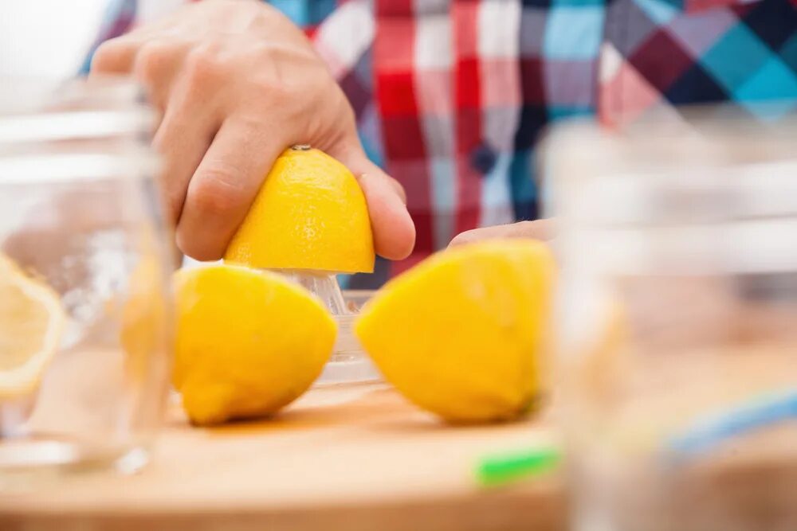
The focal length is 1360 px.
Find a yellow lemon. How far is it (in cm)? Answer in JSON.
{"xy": [465, 329], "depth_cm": 41.9}
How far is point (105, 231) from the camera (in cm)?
39.5
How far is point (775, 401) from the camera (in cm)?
34.0
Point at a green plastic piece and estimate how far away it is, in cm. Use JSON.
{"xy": [516, 466], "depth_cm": 35.8}
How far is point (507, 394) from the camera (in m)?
0.42
